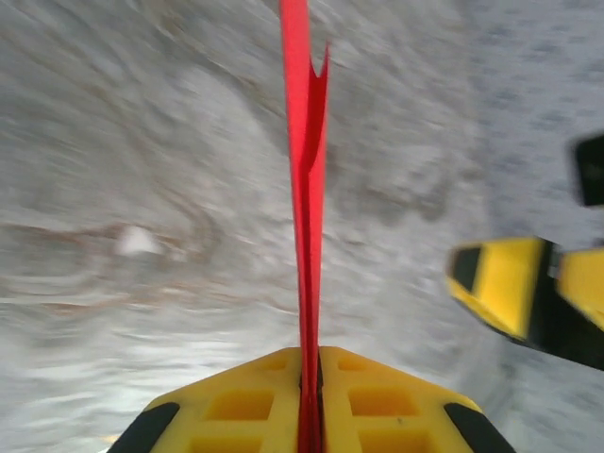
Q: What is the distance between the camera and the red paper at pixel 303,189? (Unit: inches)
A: approximately 2.7 inches
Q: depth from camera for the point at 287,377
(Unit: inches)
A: approximately 2.9 inches
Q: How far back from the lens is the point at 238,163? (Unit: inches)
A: approximately 11.0 inches
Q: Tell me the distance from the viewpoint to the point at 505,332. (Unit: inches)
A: approximately 8.4 inches
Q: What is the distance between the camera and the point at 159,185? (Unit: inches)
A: approximately 9.3 inches
